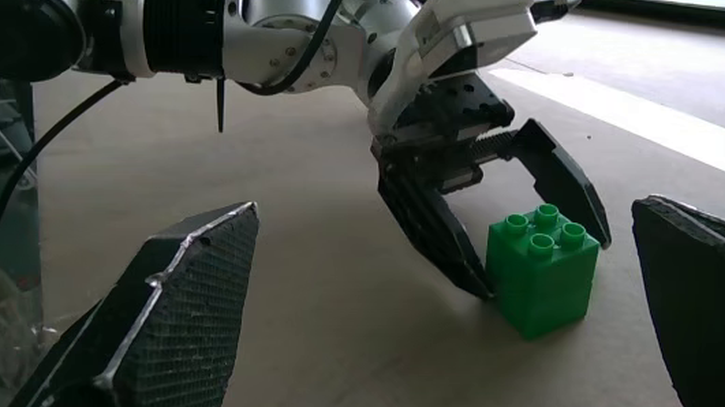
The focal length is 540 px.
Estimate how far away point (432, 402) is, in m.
0.191
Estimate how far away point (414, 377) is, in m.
0.200
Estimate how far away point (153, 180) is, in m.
0.338
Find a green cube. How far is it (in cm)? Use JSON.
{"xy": [541, 256], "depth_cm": 20.5}
